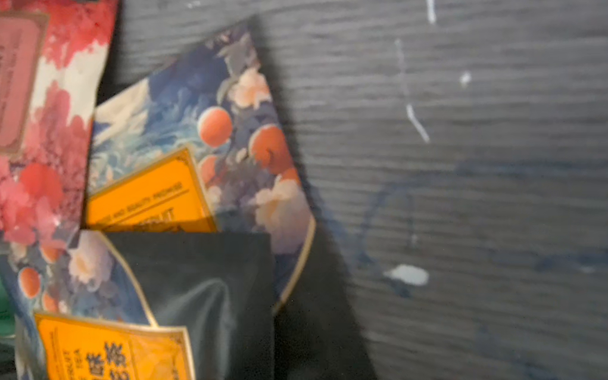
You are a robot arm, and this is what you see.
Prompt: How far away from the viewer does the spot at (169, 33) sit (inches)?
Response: Estimated at 3.9in.

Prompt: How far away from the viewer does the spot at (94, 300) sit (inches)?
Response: Estimated at 3.6in.

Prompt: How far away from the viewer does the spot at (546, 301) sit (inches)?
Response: Estimated at 3.2in.

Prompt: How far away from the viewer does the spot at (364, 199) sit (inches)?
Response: Estimated at 3.5in.

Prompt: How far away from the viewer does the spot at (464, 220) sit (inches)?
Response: Estimated at 3.3in.

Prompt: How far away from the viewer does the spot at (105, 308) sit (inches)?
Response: Estimated at 3.6in.

